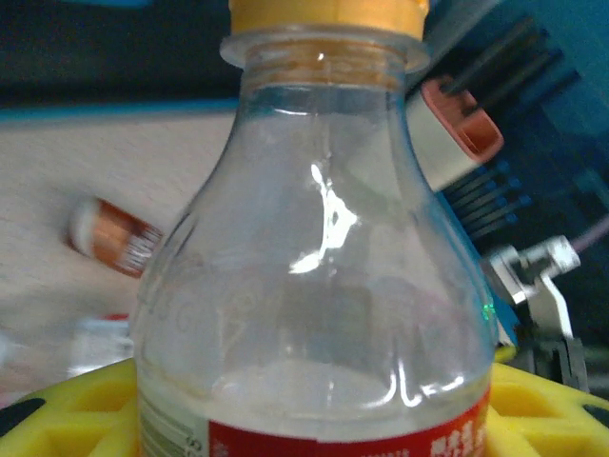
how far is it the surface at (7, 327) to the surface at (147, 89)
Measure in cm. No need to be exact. Roughly 33 cm in a straight line.
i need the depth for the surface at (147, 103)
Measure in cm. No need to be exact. Around 52 cm.
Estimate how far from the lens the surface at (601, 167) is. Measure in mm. It's roughly 579 mm from the lens.
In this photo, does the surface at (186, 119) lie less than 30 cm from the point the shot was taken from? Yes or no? No
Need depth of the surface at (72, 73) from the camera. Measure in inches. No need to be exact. Roughly 17 in.
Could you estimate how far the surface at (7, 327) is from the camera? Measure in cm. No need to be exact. The surface at (7, 327) sits about 33 cm away.
